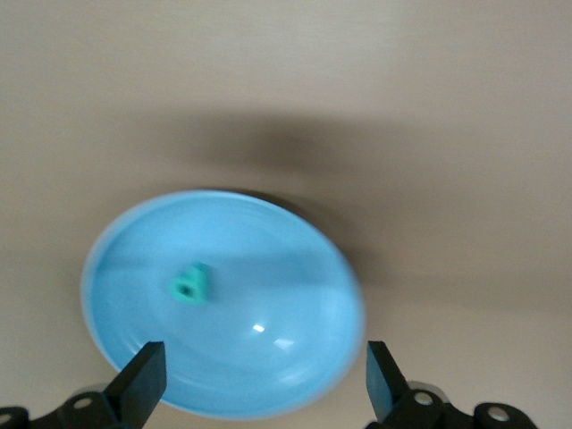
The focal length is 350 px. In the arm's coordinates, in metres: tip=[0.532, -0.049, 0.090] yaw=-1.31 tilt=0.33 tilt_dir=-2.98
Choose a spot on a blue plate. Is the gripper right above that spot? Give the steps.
Blue plate: pixel (268, 241)
Spot straight below the gripper: (278, 253)
Error right in the picture ≈ -0.006 m
Error up in the picture ≈ 0.009 m
Picture right, in the arm's axes = (cos(yaw), sin(yaw)) = (cos(-1.31), sin(-1.31)) = (0.258, -0.966)
Picture up, in the arm's axes = (-sin(yaw), cos(yaw)) = (0.966, 0.258)
Move = error right × picture right + error up × picture up = -0.006 × (0.258, -0.966) + 0.009 × (0.966, 0.258) = (0.007, 0.008) m
Target = tip + move = (0.532, -0.049) + (0.007, 0.008) = (0.539, -0.041) m
Length of the move = √(0.007² + 0.008²) = 0.011 m
Lined up (within 0.02 m)? 0.011 < 0.02, so yes
